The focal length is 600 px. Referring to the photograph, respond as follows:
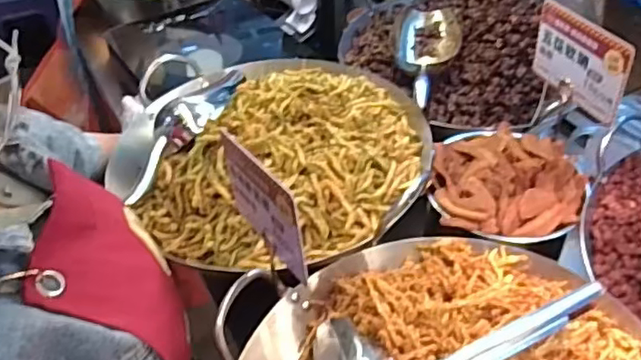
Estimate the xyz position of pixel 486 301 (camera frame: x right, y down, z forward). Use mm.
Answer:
(154, 113, 555)

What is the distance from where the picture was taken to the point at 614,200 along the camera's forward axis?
672 millimetres

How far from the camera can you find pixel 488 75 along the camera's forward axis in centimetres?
81.6

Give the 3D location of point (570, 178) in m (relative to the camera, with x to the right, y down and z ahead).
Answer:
(0.287, -0.002, 0.688)

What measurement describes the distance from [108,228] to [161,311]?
81 mm

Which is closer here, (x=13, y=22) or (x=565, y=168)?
(x=565, y=168)

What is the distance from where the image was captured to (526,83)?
79.6 centimetres

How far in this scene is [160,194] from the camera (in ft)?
2.310

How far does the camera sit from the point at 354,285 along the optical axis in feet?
1.951

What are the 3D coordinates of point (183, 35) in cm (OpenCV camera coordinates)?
(-39.2, -41.4, 171.4)

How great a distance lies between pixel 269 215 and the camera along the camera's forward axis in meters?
0.512

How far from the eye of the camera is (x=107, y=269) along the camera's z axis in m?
0.461

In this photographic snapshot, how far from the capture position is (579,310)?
0.493m

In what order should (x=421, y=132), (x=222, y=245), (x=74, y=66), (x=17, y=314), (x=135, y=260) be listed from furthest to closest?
(x=74, y=66) > (x=421, y=132) > (x=222, y=245) > (x=135, y=260) > (x=17, y=314)

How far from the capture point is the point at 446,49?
84.6 centimetres

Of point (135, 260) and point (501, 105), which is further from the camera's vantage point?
point (501, 105)

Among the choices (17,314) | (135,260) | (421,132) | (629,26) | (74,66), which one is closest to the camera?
(17,314)

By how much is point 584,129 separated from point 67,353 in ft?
2.351

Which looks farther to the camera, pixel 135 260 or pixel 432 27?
pixel 432 27

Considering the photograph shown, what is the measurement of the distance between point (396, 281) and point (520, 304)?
0.383 ft

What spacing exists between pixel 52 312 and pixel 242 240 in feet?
0.869

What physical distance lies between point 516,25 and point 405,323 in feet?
1.538

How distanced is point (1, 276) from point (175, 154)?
13.81 inches
